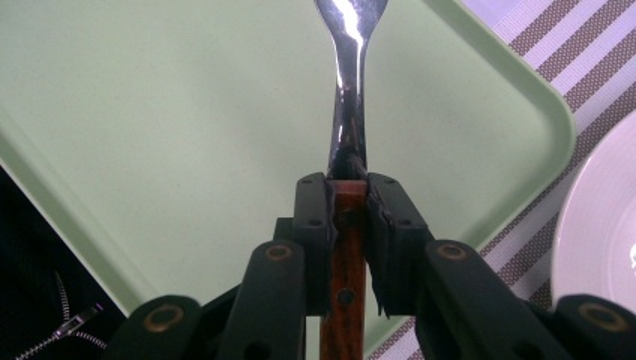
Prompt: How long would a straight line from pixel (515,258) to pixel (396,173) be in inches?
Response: 3.4

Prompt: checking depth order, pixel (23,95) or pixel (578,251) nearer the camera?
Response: pixel (578,251)

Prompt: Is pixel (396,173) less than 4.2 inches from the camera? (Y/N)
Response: N.

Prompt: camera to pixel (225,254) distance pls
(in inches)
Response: 7.8

